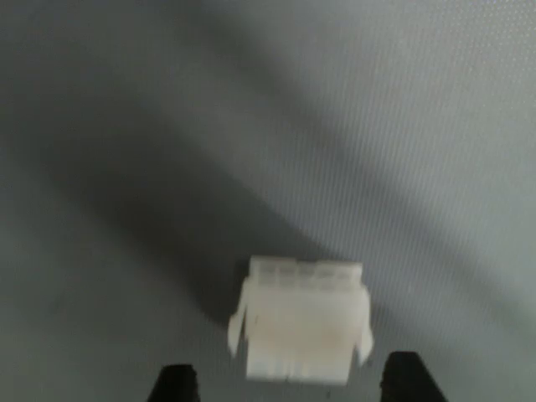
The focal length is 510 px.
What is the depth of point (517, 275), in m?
0.114
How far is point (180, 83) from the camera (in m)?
0.093
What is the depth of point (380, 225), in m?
0.108
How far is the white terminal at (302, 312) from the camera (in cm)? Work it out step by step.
Actual size ≈ 2.7 cm
Endpoints: (298, 381), (305, 262)
Size in the image = √((305 − 298)² + (381 − 262)²) = 119 px
Depth = focal length × actual size ÷ size in the image = 510 × 2.7 ÷ 119 = 11.6 cm
